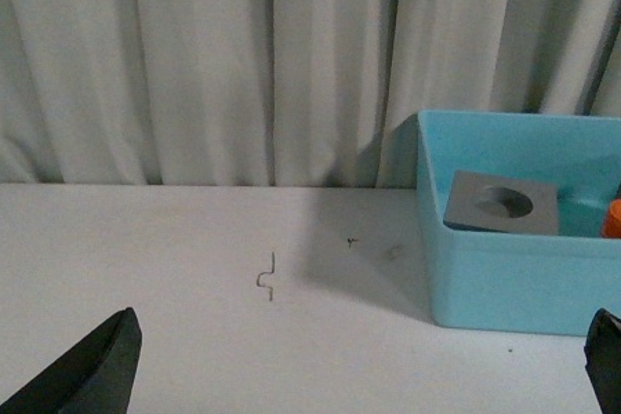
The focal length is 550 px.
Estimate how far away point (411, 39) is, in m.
0.54
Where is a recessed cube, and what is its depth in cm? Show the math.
Position in the image: (487, 202)
Edges: (449, 198), (556, 208)
Span in the image = sqrt((556 - 449)**2 + (208 - 198)**2) = 107 px
Real span ~ 9.0 cm
Depth = focal length * real span / span in the image = 550 * 9.0 / 107 = 46.3 cm
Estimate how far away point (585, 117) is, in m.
0.58
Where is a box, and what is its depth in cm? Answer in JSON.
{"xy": [515, 282], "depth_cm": 42.3}
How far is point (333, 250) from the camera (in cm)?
55.4
